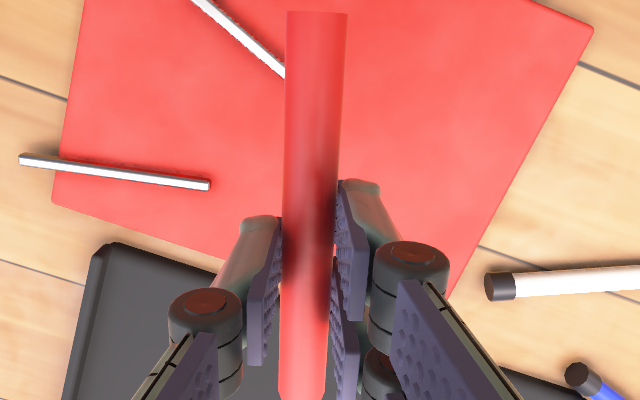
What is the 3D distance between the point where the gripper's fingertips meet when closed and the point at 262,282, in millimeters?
27

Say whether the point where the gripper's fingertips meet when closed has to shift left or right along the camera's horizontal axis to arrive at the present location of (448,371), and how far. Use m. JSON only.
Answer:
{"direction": "right", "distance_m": 0.022}

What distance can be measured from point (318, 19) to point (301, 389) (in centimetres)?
11.1

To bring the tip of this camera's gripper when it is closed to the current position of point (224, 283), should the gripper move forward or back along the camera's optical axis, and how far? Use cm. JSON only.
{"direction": "back", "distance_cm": 2.6}

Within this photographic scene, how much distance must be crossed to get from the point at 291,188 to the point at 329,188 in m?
0.010

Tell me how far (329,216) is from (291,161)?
1.9 cm

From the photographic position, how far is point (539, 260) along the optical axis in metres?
0.317

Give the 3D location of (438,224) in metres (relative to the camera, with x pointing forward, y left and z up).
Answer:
(0.300, -0.079, -0.016)

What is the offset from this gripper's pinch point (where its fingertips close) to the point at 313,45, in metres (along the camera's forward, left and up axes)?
(-0.019, -0.002, 0.057)

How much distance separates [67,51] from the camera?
0.895 ft

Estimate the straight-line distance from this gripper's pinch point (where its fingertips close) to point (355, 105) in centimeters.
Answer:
16.6

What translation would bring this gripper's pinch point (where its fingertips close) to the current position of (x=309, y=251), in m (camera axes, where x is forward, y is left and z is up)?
(0.000, -0.001, 0.005)

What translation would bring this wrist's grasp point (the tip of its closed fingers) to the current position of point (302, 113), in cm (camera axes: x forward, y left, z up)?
(-1.3, 0.1, 4.2)

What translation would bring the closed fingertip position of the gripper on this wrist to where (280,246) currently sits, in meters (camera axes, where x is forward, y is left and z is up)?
(0.009, 0.008, 0.006)

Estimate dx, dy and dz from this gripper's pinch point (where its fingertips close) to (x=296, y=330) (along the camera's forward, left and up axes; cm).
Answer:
(1.0, 0.3, -2.0)

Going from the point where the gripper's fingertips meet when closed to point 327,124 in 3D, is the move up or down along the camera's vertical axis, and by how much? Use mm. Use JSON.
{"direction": "up", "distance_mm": 39}

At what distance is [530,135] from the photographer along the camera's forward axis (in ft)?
0.912

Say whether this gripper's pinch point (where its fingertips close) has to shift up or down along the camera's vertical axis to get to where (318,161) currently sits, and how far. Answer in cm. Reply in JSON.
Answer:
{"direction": "up", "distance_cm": 3.0}

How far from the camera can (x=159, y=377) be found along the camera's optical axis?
74 millimetres

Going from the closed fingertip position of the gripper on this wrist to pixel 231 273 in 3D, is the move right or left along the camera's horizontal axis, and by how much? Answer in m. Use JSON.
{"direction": "left", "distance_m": 0.017}
